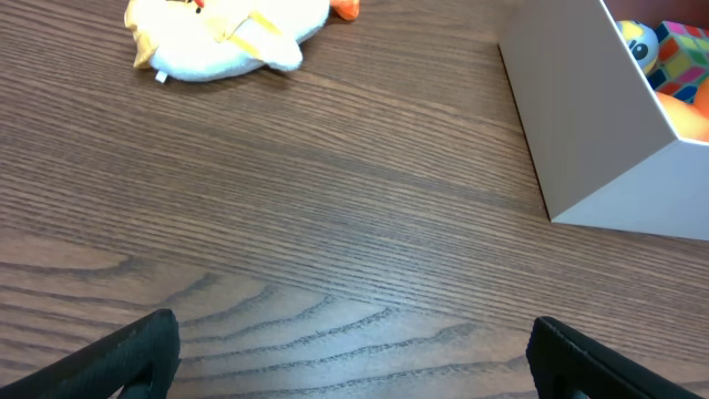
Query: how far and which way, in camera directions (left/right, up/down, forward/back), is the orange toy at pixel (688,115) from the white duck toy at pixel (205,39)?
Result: Right: 30.4 centimeters, then down: 4.1 centimeters, then forward: 1.7 centimeters
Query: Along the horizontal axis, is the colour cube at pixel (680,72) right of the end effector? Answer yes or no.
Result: Yes
